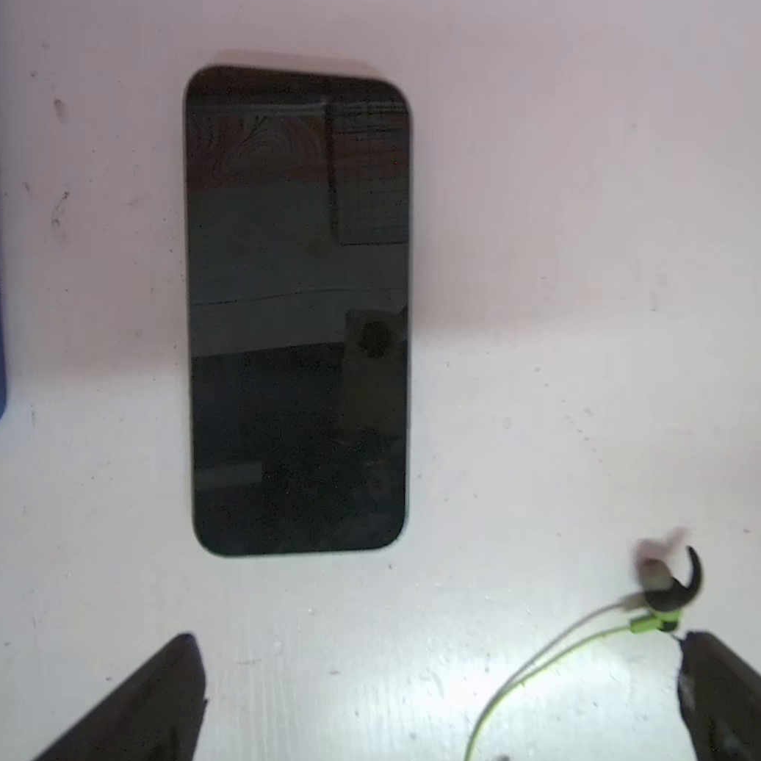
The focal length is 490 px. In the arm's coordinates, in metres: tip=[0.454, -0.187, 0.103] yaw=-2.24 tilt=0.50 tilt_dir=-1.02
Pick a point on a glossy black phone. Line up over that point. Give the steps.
Glossy black phone: at (298, 144)
Where the gripper would land: (399, 541)
Gap right in the picture ~ -0.033 m
Gap up in the picture ~ 0.123 m
Picture right, in the arm's axes = (cos(yaw), sin(yaw)) = (cos(-2.24), sin(-2.24)) = (-0.620, -0.784)
Picture up, in the arm's axes = (-sin(yaw), cos(yaw)) = (0.784, -0.620)
Move = gap right * picture right + gap up * picture up = -0.033 * (-0.620, -0.784) + 0.123 * (0.784, -0.620) = (0.117, -0.050) m
Target = tip + move = (0.454, -0.187) + (0.117, -0.050) = (0.571, -0.237) m
Length of the move = sqrt(0.117**2 + (-0.050)**2) = 0.127 m
Lined up before moving (within 0.02 m)? 0.127 >= 0.02, so no
